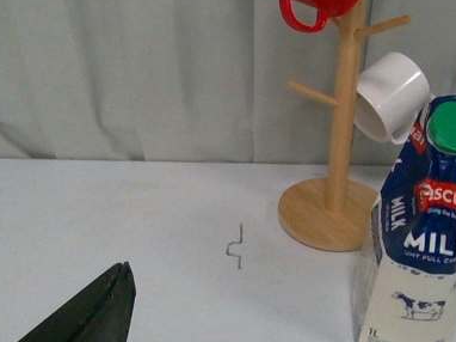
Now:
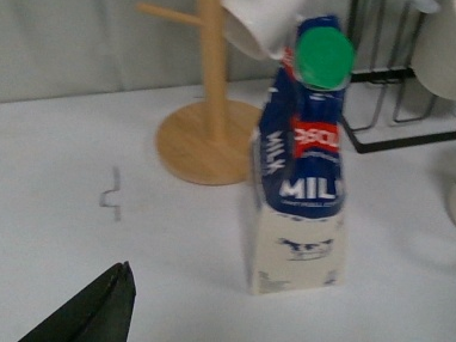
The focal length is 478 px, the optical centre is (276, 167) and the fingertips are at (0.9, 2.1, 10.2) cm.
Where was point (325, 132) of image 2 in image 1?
[450, 191]
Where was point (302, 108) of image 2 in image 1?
[431, 168]
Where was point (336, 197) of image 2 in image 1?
[455, 255]
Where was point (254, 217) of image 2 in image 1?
[372, 271]
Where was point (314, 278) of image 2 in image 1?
out of view
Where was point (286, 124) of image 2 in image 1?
[409, 190]
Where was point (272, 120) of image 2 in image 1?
[395, 188]
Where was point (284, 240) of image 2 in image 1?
[399, 295]
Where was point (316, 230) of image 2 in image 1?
[432, 287]
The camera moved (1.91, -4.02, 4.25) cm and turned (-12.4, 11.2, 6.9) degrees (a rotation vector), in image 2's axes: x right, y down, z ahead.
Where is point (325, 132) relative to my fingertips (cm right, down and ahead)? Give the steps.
Same point in image 1: (450, 191)
Lens distortion: small
Corrected for the turn = (450, 191) rotated by (12.4, -11.2, -6.9) degrees = (347, 73)
Disparity in y = 73 − 132 = -59 px
Pixels from centre = 73 − 167 = -94 px
Depth = (focal length × move down − pixels from centre × move ahead) ÷ disparity = (478 × (-4.02) − (-94) × 4.25) ÷ (-59) = (-1921.56 − (-399.5)) ÷ (-59) = -1522.06 ÷ (-59) = 25.8 cm
Right of the camera = (x − centre x) × depth ÷ focal length = (325 − 276) × 25.8 ÷ 478 = 2.6 cm
Down from the camera = (y − centre y) × depth ÷ focal length = (132 − 167) × 25.8 ÷ 478 = -1.9 cm
Offset = (right, down, depth) − fingertips = (2.6, -1.9, 25.8) − (0.9, 2.1, 10.2) = (1.7, -4.0, 15.6) cm
Between the fingers? no
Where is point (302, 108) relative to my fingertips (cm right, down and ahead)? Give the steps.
Same point in image 1: (431, 168)
Lens distortion: small
Corrected for the turn = (431, 168) rotated by (12.4, -11.2, -6.9) degrees = (328, 52)
Disparity in y = 52 − 108 = -56 px
Pixels from centre = 52 − 167 = -115 px
Depth = (focal length × move down − pixels from centre × move ahead) ÷ disparity = (478 × (-4.02) − (-115) × 4.25) ÷ (-56) = (-1921.56 − (-488.75)) ÷ (-56) = -1432.81 ÷ (-56) = 25.6 cm
Right of the camera = (x − centre x) × depth ÷ focal length = (302 − 276) × 25.6 ÷ 478 = 1.4 cm
Down from the camera = (y − centre y) × depth ÷ focal length = (108 − 167) × 25.6 ÷ 478 = -3.2 cm
Offset = (right, down, depth) − fingertips = (1.4, -3.2, 25.6) − (0.9, 2.1, 10.2) = (0.5, -5.3, 15.4) cm
Between the fingers? no
